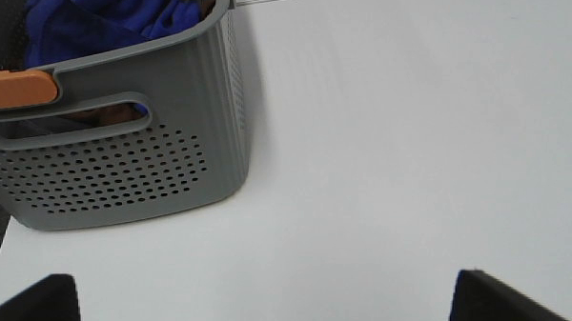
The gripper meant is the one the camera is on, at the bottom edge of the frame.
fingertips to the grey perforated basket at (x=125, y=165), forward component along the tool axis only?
about 26.5 centimetres
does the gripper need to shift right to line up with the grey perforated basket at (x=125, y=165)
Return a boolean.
false
